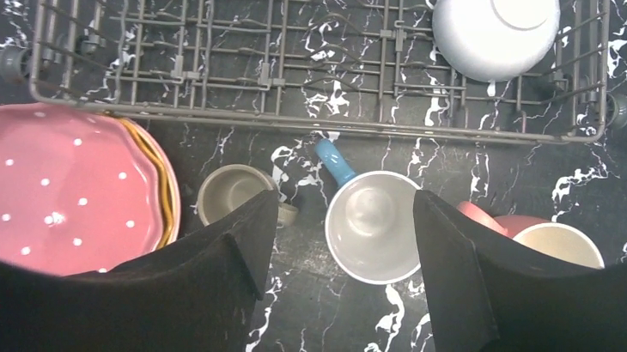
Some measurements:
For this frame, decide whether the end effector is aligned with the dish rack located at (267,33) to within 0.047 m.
no
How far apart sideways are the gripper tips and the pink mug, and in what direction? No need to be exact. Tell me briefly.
From here, 0.17 m to the right.
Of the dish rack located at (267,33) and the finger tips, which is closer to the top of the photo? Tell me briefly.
The dish rack located at (267,33) is nearer the top of the photo than the finger tips.
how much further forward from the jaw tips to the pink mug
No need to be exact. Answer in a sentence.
That'd be 0.05 m.
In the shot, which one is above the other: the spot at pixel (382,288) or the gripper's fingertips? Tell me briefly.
The gripper's fingertips appear above the spot at pixel (382,288) in the shot.
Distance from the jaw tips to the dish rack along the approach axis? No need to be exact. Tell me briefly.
Around 0.25 m forward.
